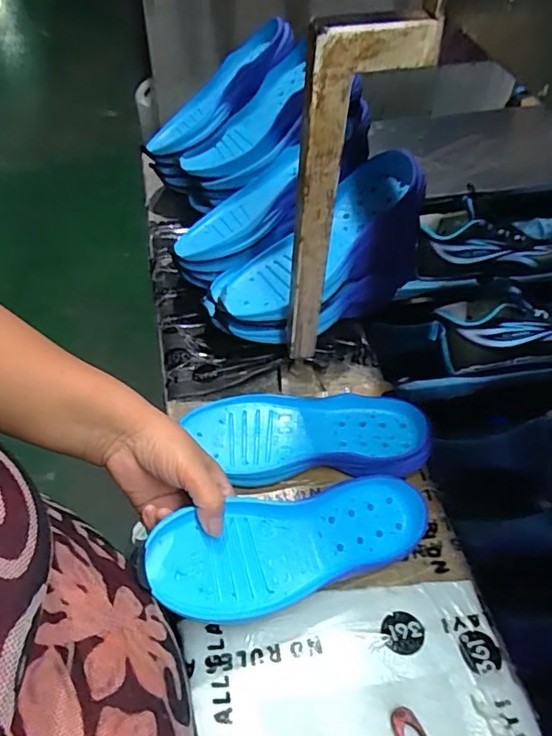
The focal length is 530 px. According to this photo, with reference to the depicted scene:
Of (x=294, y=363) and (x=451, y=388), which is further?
(x=451, y=388)

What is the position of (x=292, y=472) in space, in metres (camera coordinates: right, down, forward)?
(0.015, 0.099, 0.493)

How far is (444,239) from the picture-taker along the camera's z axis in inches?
30.89

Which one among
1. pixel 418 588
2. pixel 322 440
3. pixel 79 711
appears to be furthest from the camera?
pixel 322 440

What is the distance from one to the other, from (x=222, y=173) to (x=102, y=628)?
1.870ft

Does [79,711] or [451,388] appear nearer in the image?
[79,711]

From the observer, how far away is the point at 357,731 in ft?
1.20

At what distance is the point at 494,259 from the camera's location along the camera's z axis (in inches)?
31.01

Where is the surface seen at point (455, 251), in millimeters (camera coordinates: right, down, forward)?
(254, -163, 788)

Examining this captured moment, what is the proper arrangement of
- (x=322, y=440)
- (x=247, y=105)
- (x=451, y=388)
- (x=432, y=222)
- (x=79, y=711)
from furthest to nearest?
(x=432, y=222) > (x=247, y=105) > (x=451, y=388) > (x=322, y=440) > (x=79, y=711)

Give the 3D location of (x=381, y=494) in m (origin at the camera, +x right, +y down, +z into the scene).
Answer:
(0.089, 0.109, 0.450)

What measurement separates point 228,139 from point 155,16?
97.0cm

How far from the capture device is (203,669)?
38.5 centimetres

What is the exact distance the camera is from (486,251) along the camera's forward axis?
787mm

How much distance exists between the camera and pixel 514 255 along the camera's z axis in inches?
31.00

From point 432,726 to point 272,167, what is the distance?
58.5cm

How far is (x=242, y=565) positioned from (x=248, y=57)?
64.1 centimetres

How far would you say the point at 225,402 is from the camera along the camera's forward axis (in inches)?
20.85

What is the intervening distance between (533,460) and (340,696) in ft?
1.02

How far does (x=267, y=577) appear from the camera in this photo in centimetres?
39.5

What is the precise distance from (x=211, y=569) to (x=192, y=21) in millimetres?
1404

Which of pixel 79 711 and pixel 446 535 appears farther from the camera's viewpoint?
pixel 446 535

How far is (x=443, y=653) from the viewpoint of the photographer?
40.0 cm
